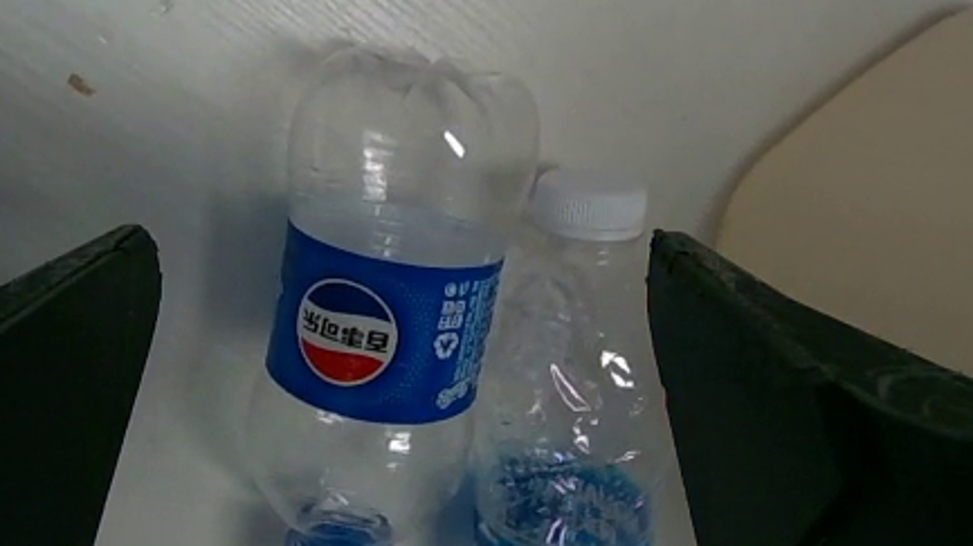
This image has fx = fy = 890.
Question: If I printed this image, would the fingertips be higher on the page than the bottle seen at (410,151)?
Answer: no

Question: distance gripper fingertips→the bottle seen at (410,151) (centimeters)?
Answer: 11.3

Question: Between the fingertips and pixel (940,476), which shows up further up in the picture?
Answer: the fingertips

